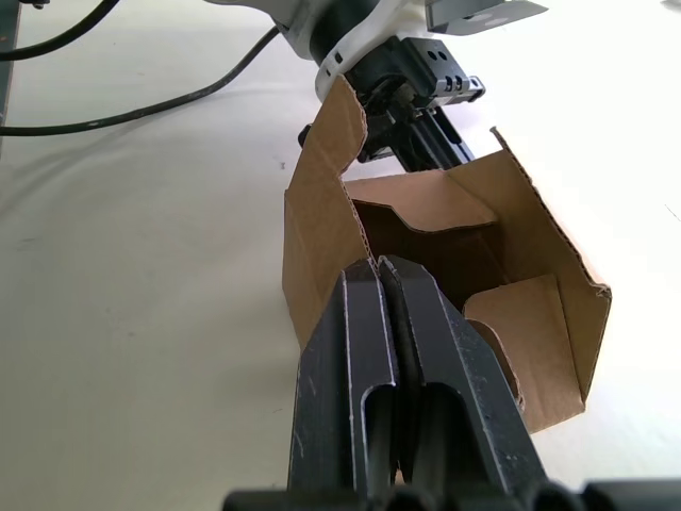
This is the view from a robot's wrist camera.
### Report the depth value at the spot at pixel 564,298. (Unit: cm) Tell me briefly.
Close to 11.8 cm.

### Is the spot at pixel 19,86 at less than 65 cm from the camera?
yes

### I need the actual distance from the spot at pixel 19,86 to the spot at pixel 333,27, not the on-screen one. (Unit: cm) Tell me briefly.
Around 21.1 cm.

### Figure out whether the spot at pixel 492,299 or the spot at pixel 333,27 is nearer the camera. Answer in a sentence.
The spot at pixel 492,299 is nearer the lens.

